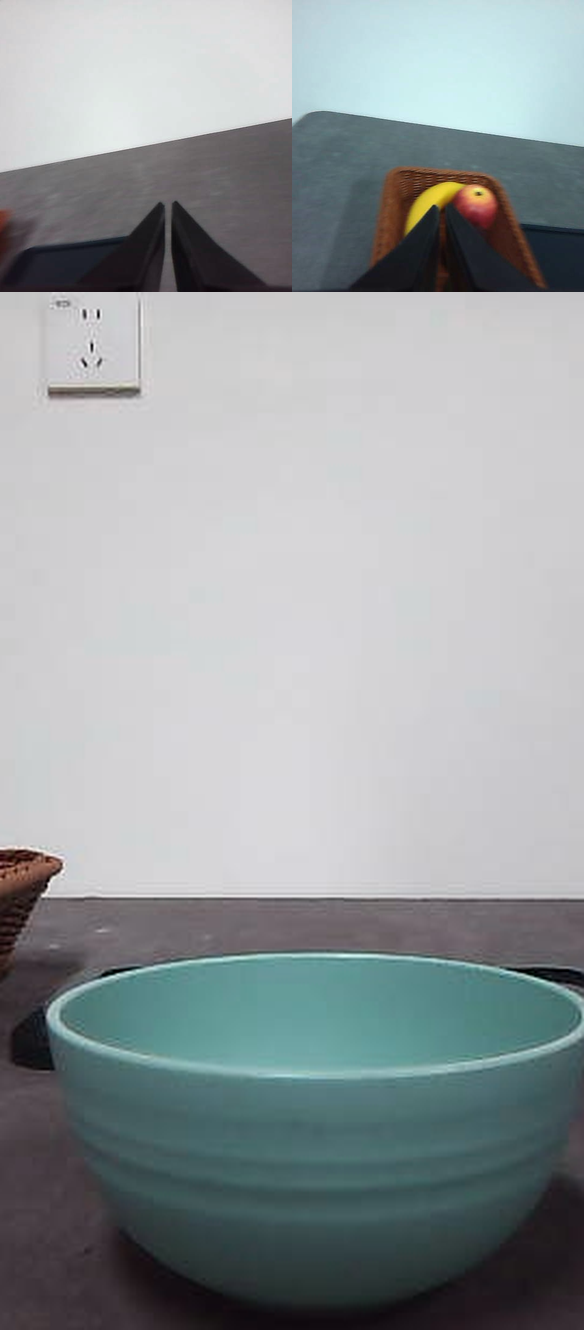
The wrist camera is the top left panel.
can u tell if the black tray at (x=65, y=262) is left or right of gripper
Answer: left
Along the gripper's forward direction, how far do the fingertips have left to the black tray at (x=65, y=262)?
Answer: roughly 0.255 metres
